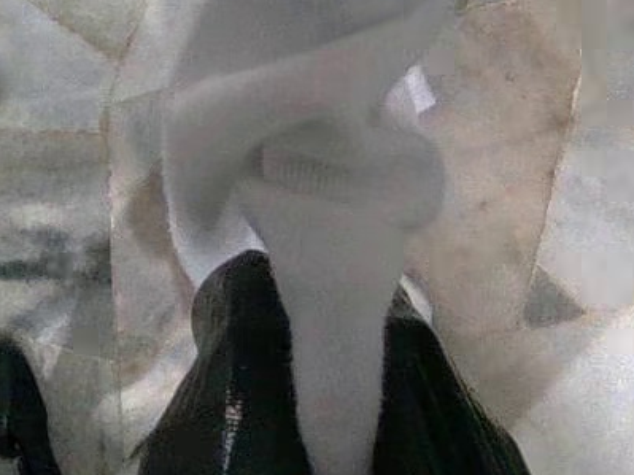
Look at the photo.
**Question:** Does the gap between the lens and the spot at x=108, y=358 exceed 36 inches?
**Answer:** No.

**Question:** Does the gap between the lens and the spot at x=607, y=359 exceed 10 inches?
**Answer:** Yes.

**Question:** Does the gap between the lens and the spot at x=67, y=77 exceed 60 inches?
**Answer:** No.

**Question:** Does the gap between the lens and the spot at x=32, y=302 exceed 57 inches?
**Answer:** No.

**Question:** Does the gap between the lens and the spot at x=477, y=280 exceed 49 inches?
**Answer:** No.

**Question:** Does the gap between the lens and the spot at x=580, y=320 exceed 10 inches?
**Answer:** Yes.

